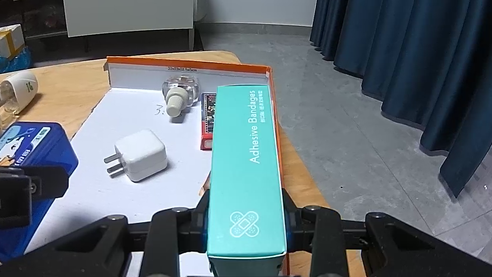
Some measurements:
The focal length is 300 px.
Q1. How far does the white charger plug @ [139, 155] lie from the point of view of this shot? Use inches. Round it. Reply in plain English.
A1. The white charger plug @ [139, 155] is at a depth of 10 inches.

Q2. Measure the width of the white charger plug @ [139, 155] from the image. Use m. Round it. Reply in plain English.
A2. From the image, the width of the white charger plug @ [139, 155] is estimated at 0.04 metres.

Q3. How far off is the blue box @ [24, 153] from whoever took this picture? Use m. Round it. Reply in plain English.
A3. The blue box @ [24, 153] has a depth from the camera of 0.13 metres.

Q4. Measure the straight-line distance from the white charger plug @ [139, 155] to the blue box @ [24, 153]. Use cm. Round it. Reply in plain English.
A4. distance from the white charger plug @ [139, 155] to the blue box @ [24, 153] is roughly 12 centimetres

